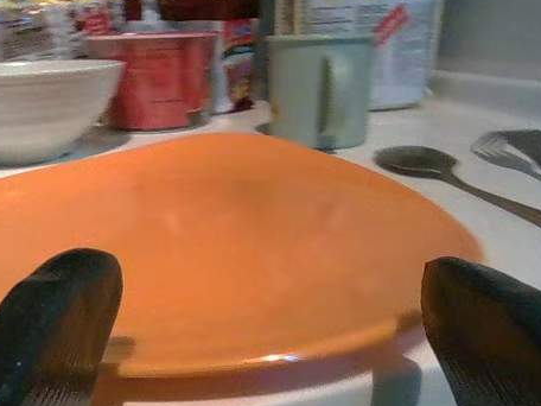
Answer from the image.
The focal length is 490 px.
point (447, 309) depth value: 9 cm
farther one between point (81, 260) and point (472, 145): point (472, 145)
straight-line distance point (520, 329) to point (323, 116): 30 cm
